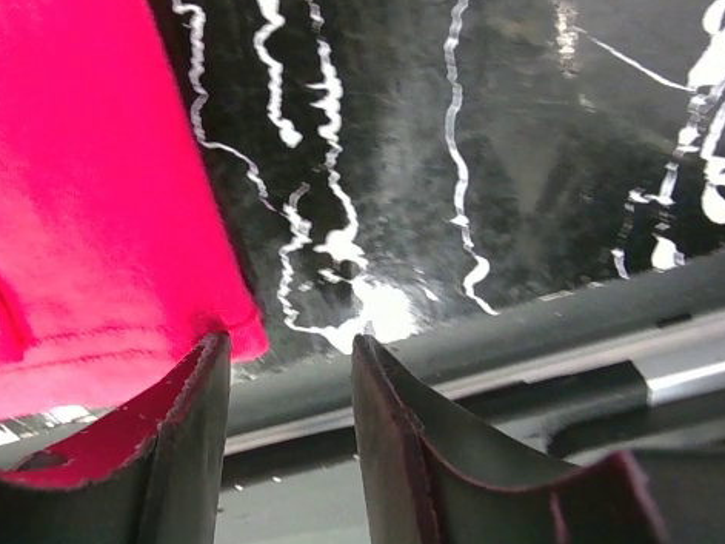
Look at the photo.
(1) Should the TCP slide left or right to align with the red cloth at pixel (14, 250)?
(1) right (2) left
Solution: (2)
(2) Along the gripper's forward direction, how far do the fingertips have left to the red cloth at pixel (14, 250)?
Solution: 0.008 metres.
